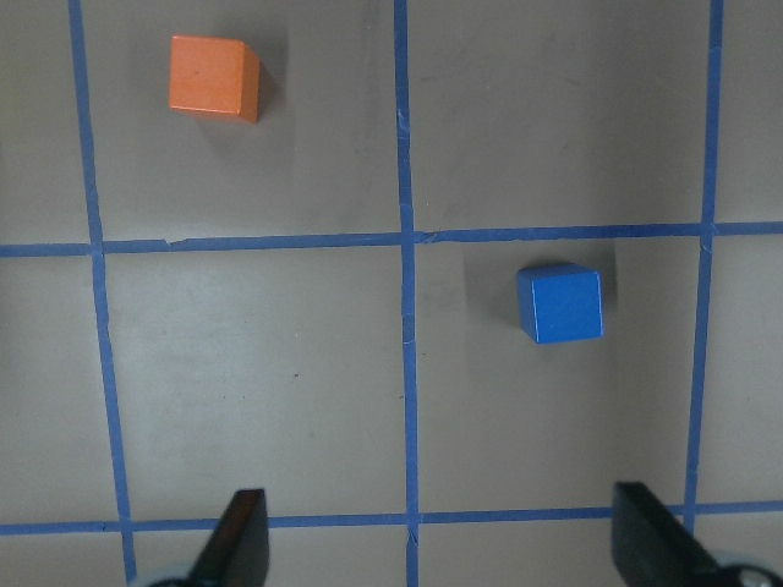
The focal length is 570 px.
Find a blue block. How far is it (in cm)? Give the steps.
Pixel: (560, 311)
Endpoints: (519, 307), (600, 299)
Size in pixels = √((600 − 519)² + (307 − 299)²) = 81 px
Actual size ≈ 6.0 cm
Depth = focal length × actual size / size in pixels = 570 × 6.0 / 81 = 42.2 cm
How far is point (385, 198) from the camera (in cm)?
44.2
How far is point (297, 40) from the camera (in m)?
0.42
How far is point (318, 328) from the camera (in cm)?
45.7
